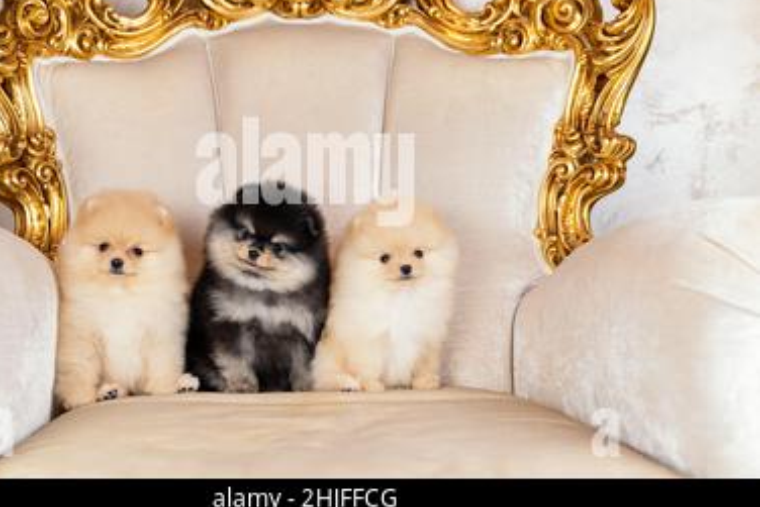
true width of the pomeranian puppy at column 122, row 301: 0.13 meters
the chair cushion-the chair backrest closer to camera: The chair cushion
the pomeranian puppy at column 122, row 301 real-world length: 0.21 meters
